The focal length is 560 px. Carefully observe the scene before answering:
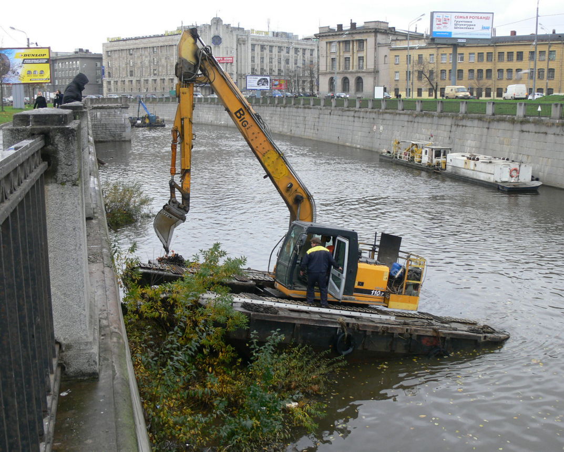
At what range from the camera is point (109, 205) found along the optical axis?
20312mm

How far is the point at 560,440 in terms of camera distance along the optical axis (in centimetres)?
838

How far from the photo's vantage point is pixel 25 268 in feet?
11.5

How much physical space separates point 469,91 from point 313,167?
48146 mm

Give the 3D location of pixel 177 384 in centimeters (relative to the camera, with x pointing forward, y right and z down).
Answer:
(709, -131, 199)

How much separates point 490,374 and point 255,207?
592 inches

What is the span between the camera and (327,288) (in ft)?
35.2

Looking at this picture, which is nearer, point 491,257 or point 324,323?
point 324,323

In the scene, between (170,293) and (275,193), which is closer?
(170,293)

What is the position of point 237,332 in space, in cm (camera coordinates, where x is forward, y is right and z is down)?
(958, -76, 181)

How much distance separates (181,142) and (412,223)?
12.6 m

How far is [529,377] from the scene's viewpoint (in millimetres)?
10406

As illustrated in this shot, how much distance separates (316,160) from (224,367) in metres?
33.3

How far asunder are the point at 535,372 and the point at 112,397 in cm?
877

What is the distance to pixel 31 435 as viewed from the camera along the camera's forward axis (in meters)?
3.35

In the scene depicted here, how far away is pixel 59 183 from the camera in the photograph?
4.42 metres

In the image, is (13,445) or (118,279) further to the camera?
(118,279)

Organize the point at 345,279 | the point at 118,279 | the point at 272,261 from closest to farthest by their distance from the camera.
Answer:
1. the point at 118,279
2. the point at 345,279
3. the point at 272,261

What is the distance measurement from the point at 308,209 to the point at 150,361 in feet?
21.2

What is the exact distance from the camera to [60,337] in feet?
15.3

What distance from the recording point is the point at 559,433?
337 inches

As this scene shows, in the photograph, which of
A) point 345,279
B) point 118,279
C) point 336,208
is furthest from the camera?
point 336,208

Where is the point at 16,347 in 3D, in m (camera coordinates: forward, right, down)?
(3.13, -1.48, 0.68)
